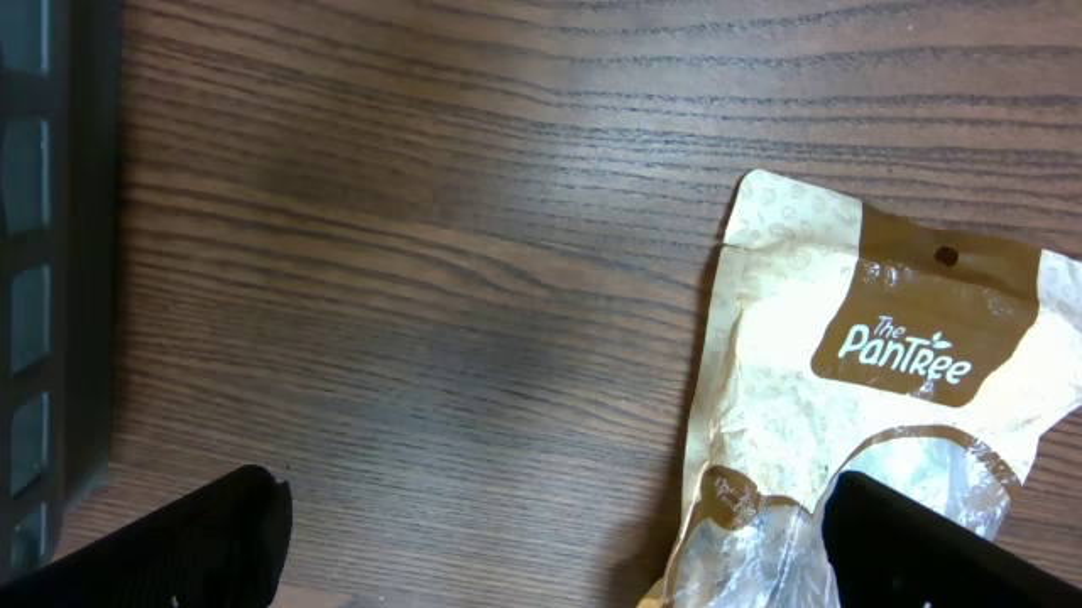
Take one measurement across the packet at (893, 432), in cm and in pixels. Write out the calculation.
Actual span ≈ 13.3 cm
Edges: (696, 387), (1032, 465)
Span in pixels = √((1032 - 696)² + (465 - 387)²) = 345 px
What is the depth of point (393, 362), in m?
0.201
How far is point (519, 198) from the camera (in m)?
0.186
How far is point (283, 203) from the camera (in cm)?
18.3
